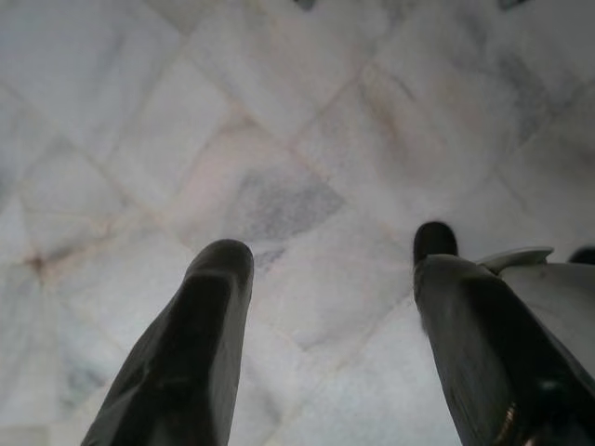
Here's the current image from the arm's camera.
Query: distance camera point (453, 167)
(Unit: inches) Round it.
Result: roughly 24 in
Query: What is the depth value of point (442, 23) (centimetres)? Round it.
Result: roughly 60 cm
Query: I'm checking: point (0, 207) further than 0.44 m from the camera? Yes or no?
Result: yes
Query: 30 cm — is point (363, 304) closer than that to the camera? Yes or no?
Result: no
